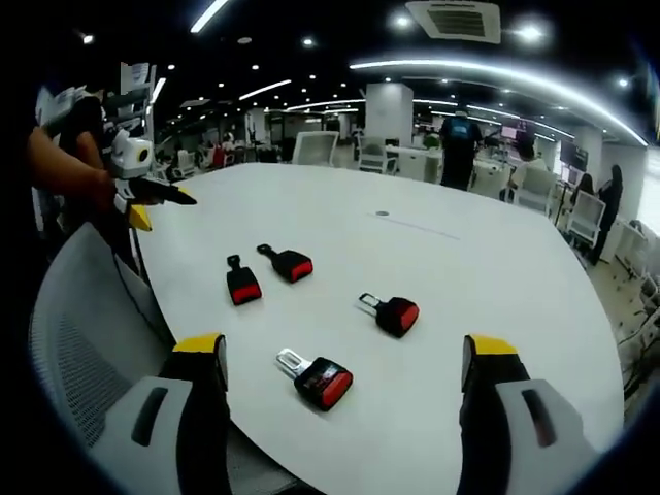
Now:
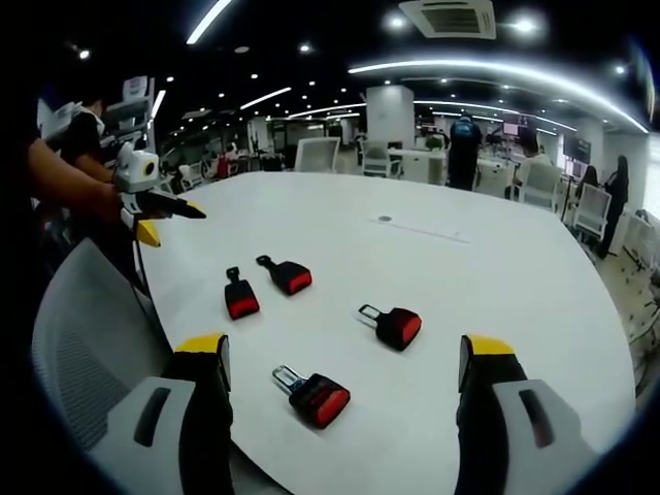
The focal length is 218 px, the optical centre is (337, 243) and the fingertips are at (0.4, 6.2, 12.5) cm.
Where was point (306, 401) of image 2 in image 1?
[310, 384]
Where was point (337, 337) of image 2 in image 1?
[339, 324]
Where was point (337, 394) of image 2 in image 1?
[341, 377]
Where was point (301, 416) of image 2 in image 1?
[305, 398]
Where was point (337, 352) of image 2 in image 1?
[339, 337]
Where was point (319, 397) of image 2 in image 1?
[323, 380]
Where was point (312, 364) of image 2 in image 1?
[316, 348]
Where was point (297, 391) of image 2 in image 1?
[301, 374]
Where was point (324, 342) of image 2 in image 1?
[326, 328]
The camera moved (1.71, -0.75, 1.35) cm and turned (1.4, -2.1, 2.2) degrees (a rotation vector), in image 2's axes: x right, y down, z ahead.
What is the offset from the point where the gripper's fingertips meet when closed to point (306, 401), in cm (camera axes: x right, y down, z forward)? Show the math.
In image 1: (310, 384)
Lens distortion: too large to triangulate
Depth: about 17.2 cm
Right of the camera: about -3.1 cm
Down from the camera: about 15.6 cm
From the fingertips = (right, down, depth) - fingertips = (-3.1, 15.6, 17.2) - (0.4, 6.2, 12.5) = (-3.5, 9.4, 4.7) cm
Is that point where the fingertips would close? no
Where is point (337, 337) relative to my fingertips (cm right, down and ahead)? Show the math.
In image 1: (339, 324)
Lens distortion: small
With the camera's turn undone = (339, 324) rotated by (-1.4, 2.1, -2.2) degrees = (350, 330)
Shift in x = 350 - 337 = 13 px
Pixels from centre = 350 - 337 = 13 px
Depth = (focal length * move right - pixels from centre * move ahead) / shift = (218 * 1.71 - 13 * 1.35) / 13 = (372.78 - 17.55) / 13 = 355.23 / 13 = 27.3 cm
Right of the camera: about 0.0 cm
Down from the camera: about 12.6 cm
From the fingertips = (right, down, depth) - fingertips = (0.0, 12.6, 27.3) - (0.4, 6.2, 12.5) = (-0.4, 6.4, 14.8) cm
Is that point where the fingertips would close? no
